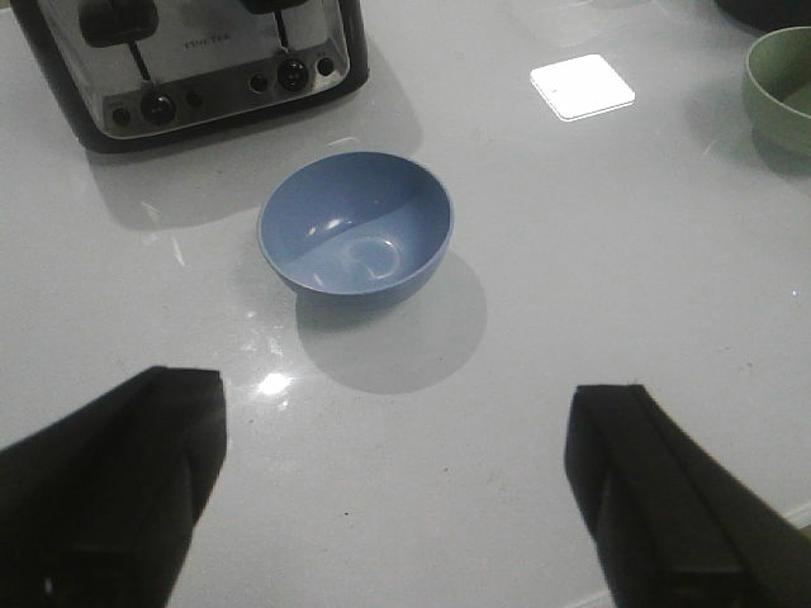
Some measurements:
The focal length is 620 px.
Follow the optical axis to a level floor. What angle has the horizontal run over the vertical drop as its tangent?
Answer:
About 36 deg
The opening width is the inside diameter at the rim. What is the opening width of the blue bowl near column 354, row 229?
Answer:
About 129mm
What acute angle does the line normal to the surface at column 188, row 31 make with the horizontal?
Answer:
About 0 deg
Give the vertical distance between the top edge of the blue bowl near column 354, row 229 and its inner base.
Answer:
About 53mm
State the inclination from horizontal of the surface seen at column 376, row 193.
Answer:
About 60 deg
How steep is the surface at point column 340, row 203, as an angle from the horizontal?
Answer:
About 58 deg
